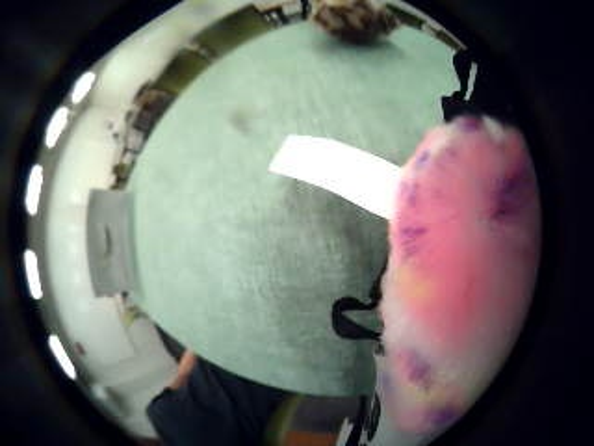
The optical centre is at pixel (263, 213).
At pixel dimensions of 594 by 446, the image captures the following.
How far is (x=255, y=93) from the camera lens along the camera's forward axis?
5.95 inches

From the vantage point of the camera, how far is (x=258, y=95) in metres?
0.148
